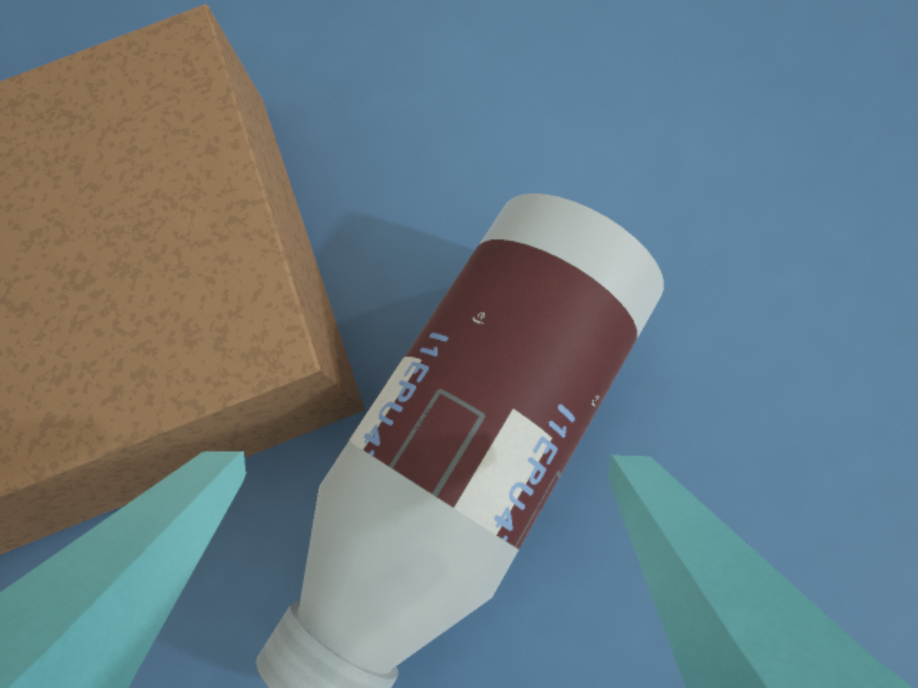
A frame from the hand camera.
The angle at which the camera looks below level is 70°.
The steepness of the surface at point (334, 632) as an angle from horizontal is 25°.
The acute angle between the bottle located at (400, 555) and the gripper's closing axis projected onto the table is 59°.
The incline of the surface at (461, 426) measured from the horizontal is 5°.
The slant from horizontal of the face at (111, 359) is 0°.
